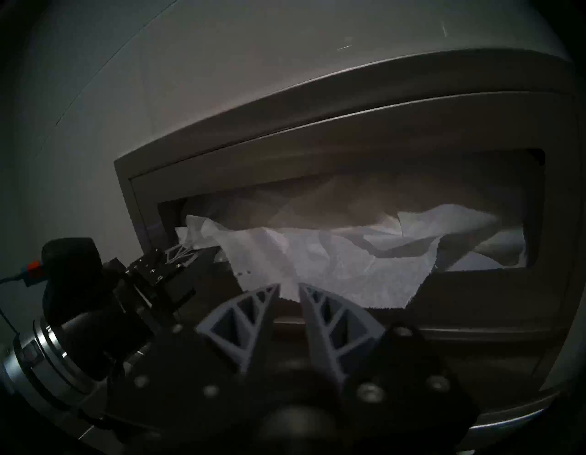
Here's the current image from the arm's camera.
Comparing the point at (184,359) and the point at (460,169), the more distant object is the point at (460,169).
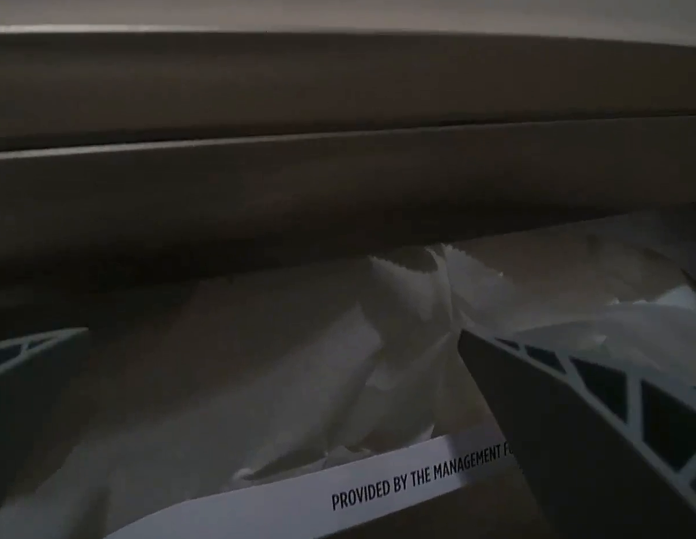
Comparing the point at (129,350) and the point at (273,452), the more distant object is the point at (273,452).
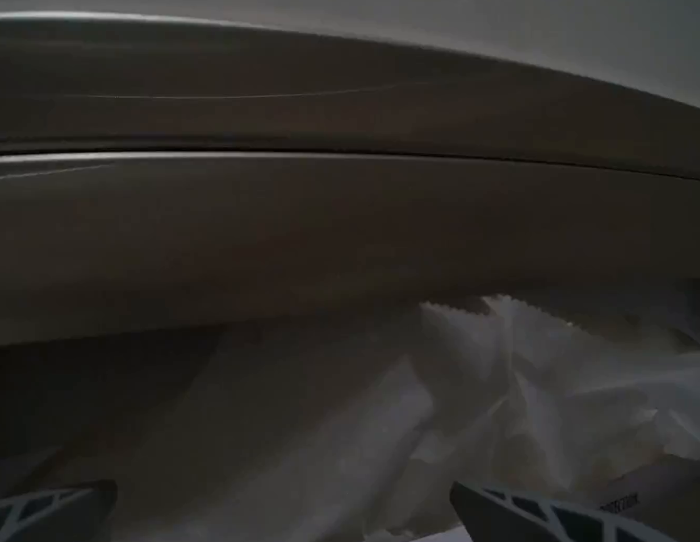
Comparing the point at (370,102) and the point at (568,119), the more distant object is the point at (568,119).
